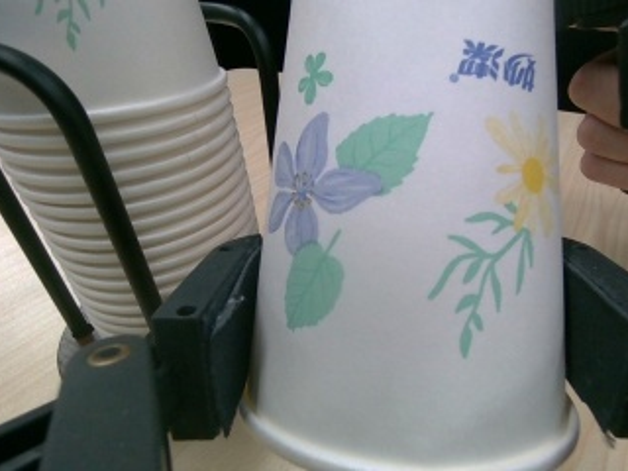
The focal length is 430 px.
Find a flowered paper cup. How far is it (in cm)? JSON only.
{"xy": [407, 377], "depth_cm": 5.6}
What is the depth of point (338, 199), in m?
0.06
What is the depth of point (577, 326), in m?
0.07
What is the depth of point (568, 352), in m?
0.07
